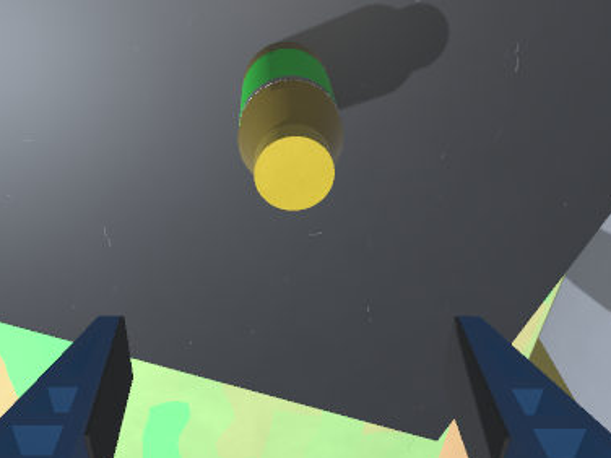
The bottle is located 12.0 cm from the end effector's fingertips.
From the lens, the spot at pixel (182, 25) is about 31.1 cm away.
Measured left/right from the fingertips, the spot at pixel (242, 39) sits 1.5 cm to the left.
The left-right offset of the spot at pixel (182, 25) with respect to the end effector is 4.5 cm to the left.
